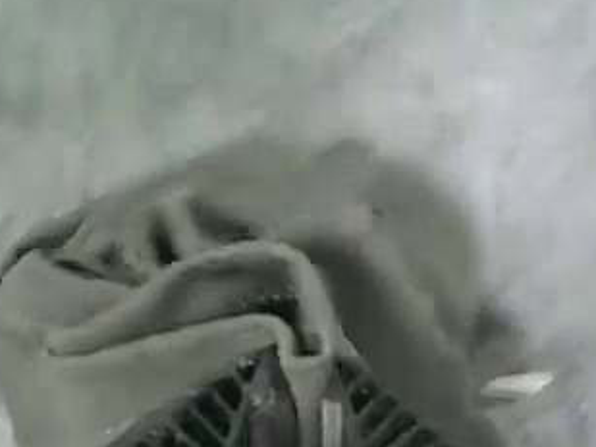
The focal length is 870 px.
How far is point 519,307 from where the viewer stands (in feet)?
0.808

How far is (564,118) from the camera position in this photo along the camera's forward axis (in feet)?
0.814

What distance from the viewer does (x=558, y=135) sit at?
24.8cm

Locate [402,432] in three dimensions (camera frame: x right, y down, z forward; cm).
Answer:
(1.4, 2.8, 11.4)

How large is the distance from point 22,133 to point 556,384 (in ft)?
0.529

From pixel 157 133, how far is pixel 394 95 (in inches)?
2.54

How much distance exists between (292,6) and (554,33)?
7.7 cm

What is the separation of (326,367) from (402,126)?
0.122 m

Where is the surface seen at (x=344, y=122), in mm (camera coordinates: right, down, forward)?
(13, -27, 235)

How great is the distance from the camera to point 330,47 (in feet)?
0.766

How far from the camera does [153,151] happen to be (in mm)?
225

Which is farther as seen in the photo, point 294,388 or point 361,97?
point 361,97

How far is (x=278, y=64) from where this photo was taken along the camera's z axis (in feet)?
0.757

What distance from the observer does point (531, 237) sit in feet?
0.809

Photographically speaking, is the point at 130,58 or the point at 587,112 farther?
the point at 587,112

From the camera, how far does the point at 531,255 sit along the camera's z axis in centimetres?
24.7

